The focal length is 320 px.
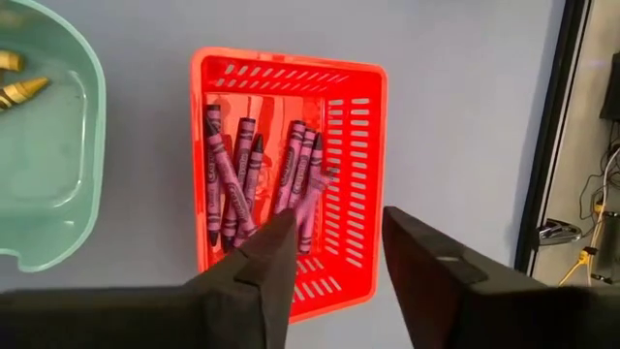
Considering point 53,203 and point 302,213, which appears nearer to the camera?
point 53,203

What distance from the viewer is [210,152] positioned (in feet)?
0.638

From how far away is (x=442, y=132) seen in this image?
0.300 m

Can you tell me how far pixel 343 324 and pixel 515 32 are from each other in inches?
13.38

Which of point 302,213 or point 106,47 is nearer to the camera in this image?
point 106,47

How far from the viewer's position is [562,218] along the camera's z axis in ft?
1.380

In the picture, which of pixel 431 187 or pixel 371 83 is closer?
pixel 371 83

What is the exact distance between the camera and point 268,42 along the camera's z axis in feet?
0.695

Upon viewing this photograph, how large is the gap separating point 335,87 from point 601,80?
1.406 feet

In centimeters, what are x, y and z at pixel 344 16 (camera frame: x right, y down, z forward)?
(2.7, -11.7, 23.4)

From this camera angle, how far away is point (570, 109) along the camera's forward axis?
36.2cm

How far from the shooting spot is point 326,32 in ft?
0.754

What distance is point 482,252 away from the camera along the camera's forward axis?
360mm

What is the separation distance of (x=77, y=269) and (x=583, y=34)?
1.712 feet

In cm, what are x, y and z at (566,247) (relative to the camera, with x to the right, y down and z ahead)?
(36.3, 10.3, 43.9)

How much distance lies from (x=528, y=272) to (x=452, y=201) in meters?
0.166

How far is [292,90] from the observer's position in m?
0.212

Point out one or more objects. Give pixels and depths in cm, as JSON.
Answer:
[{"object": "red tray", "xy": [373, 145], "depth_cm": 20.1}]
